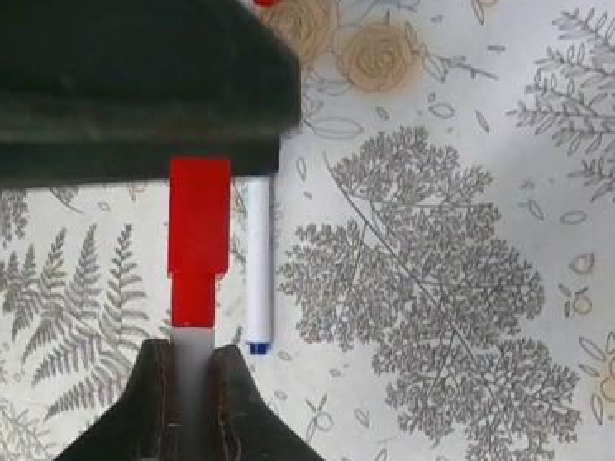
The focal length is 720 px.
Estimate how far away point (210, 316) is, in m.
0.143
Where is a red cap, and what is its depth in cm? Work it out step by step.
Location: (197, 245)
Edges: (196, 327), (201, 160)
Size in pixels = √((201 − 196)² + (327 − 160)²) = 167 px
Physical size ≈ 3.3 cm
Depth = focal length × physical size ÷ size in pixels = 720 × 3.3 ÷ 167 = 14.2 cm
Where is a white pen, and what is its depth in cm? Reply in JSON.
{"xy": [255, 199], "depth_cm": 28.6}
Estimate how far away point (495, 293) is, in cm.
25.0
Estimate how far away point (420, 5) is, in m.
0.268
